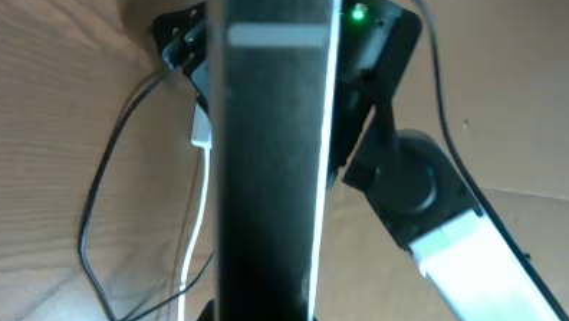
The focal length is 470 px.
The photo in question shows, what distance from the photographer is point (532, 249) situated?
2.900 feet

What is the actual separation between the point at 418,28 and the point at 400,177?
0.318ft

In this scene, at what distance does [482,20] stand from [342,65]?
72.9 cm

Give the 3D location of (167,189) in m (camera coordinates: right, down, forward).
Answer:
(-0.134, 0.033, 0.526)

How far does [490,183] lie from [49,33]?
82.2 centimetres

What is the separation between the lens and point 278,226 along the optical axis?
55 mm

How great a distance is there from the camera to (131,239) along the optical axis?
0.465 metres

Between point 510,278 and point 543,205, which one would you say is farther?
point 543,205

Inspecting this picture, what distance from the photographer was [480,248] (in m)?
0.303

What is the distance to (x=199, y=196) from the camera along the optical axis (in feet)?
2.043

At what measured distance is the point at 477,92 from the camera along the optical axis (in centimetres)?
91.6

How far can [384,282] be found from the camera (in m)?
0.939

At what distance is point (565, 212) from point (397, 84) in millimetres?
722

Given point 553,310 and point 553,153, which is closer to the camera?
point 553,310

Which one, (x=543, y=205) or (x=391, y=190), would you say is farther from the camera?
(x=543, y=205)

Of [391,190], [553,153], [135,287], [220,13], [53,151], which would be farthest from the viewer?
[553,153]

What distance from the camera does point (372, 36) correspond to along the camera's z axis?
302mm

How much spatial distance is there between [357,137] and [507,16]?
73.6 cm

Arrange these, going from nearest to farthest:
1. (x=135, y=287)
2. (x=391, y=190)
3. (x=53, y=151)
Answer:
(x=391, y=190) → (x=53, y=151) → (x=135, y=287)

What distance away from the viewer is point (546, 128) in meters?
0.883

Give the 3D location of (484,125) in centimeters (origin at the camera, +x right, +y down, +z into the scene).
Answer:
(38.1, -6.6, 91.2)

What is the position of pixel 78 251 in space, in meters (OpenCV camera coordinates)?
(-0.172, 0.075, 0.378)

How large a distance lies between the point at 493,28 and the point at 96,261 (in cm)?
83.0
